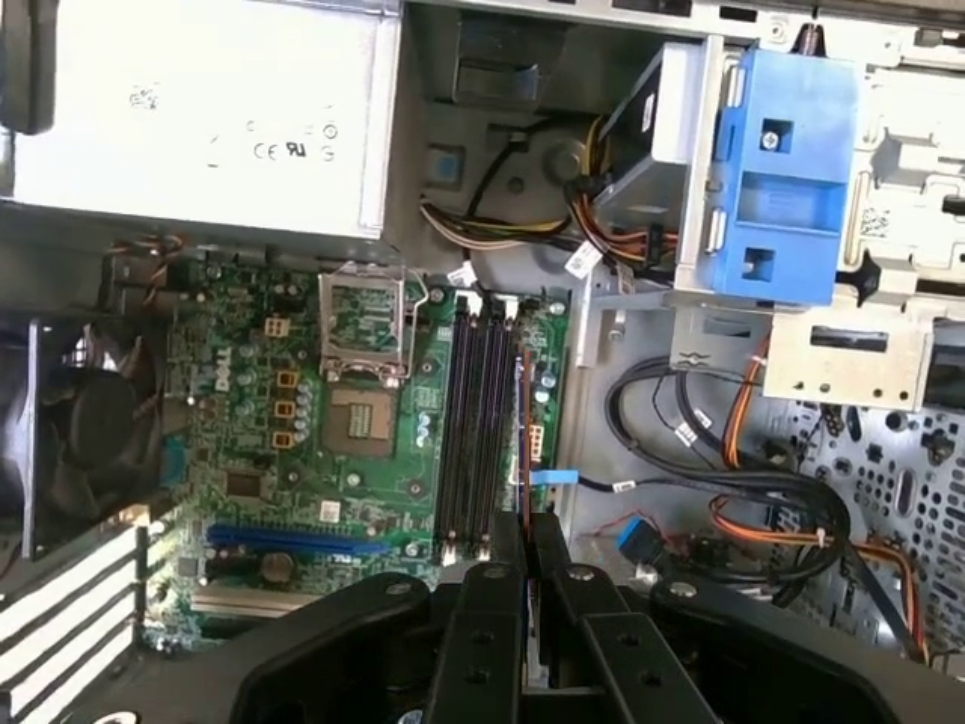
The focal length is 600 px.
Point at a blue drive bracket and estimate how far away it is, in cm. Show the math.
Pixel: (786, 139)
Opposite edges: (767, 299), (795, 55)
Size in pixels = sqrt((795 - 767)^2 + (299 - 55)^2) = 246 px
Physical size: about 8.2 cm
Depth = focal length * physical size / size in pixels = 600 * 8.2 / 246 = 20.0 cm
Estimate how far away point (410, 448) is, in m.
0.365
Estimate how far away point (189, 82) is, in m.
0.204
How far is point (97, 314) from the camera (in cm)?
24.5
